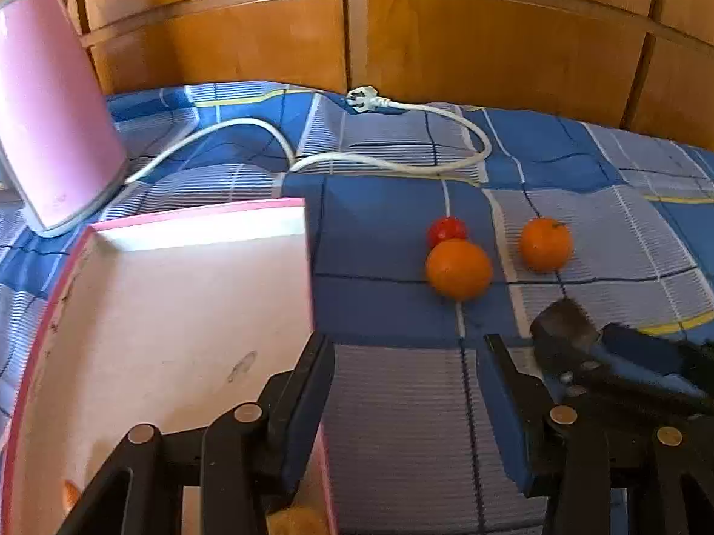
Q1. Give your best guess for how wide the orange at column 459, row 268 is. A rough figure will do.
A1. About 40 millimetres across.

